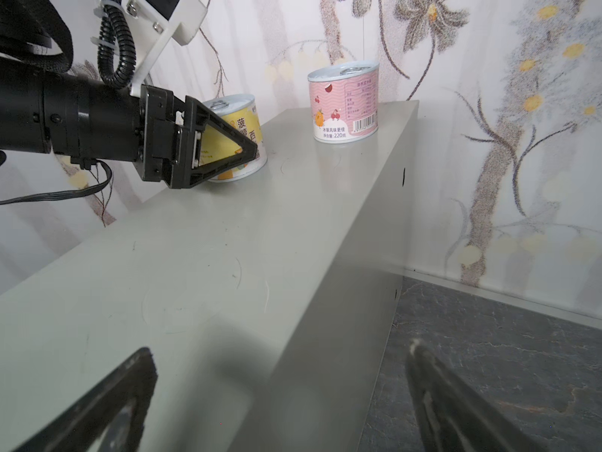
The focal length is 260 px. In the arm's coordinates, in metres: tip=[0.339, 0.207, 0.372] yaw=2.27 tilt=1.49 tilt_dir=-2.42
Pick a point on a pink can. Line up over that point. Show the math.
Pink can: at (342, 106)
Going straight down, the gripper lands at: (284, 383)
Gap right in the image ~ 0.074 m
Gap up in the image ~ 0.221 m
Image right, in the arm's axes = (cos(yaw), sin(yaw)) = (cos(2.27), sin(2.27)) = (-0.644, 0.765)
Image up, in the arm's axes = (-sin(yaw), cos(yaw)) = (-0.765, -0.644)
Move = gap right * image right + gap up * image up = 0.074 * (-0.644, 0.765) + 0.221 * (-0.765, -0.644) = (-0.217, -0.086) m
New position = tip + move = (0.339, 0.207) + (-0.217, -0.086) = (0.122, 0.121) m
Length of the move = sqrt((-0.217)**2 + (-0.086)**2) = 0.233 m
Lined up before the move (within 0.02 m)? 0.233 >= 0.02, so no
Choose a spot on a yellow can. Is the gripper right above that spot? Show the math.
Yellow can: at (250, 127)
Going straight down, the gripper lands at: (284, 383)
Gap right in the image ~ -0.019 m
Gap up in the image ~ 0.198 m
Image right, in the arm's axes = (cos(yaw), sin(yaw)) = (cos(2.27), sin(2.27)) = (-0.644, 0.765)
Image up, in the arm's axes = (-sin(yaw), cos(yaw)) = (-0.765, -0.644)
Move = gap right * image right + gap up * image up = -0.019 * (-0.644, 0.765) + 0.198 * (-0.765, -0.644) = (-0.139, -0.142) m
New position = tip + move = (0.339, 0.207) + (-0.139, -0.142) = (0.200, 0.065) m
Length of the move = sqrt((-0.139)**2 + (-0.142)**2) = 0.199 m
Lined up (within 0.02 m)? 0.199 >= 0.02, so no
